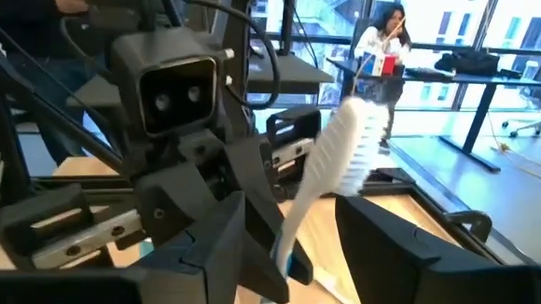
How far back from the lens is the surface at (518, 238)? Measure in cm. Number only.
190

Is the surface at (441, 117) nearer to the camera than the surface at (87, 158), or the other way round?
surface at (87, 158)

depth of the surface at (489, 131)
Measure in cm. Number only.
335

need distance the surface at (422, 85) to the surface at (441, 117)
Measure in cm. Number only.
48

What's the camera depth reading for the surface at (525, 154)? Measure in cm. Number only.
301

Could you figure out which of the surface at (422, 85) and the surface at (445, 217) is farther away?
surface at (422, 85)

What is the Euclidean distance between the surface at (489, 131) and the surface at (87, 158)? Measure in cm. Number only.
392

